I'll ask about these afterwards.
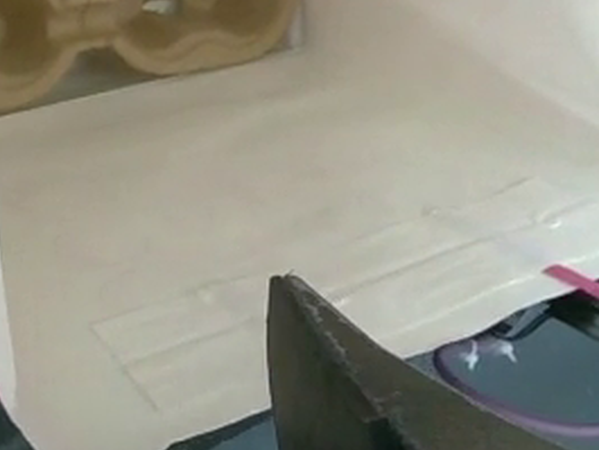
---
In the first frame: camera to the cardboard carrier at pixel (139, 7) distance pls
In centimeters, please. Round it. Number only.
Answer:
39
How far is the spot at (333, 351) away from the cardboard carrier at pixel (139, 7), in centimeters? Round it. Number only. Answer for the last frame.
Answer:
32
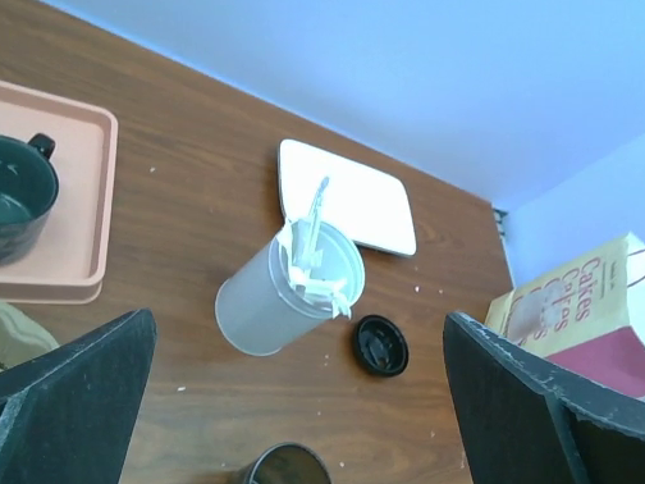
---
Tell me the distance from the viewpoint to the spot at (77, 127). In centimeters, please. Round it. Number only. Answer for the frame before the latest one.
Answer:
36
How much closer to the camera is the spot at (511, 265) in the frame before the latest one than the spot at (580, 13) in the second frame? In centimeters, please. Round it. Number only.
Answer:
45
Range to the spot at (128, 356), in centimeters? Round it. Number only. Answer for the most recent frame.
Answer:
13
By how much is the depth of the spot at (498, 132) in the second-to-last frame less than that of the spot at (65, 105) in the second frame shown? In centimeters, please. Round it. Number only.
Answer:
25
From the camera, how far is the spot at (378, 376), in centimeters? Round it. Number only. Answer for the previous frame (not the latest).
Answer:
10
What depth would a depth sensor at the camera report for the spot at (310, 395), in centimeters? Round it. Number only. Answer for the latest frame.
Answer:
61
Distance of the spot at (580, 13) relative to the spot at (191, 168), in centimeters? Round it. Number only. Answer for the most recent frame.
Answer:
59
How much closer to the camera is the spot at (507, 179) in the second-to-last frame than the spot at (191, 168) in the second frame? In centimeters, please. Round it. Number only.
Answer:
37
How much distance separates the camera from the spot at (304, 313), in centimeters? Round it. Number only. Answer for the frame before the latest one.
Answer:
12
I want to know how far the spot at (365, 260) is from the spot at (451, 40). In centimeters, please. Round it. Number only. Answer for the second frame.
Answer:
35
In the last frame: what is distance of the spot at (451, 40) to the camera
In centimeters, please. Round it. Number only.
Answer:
73
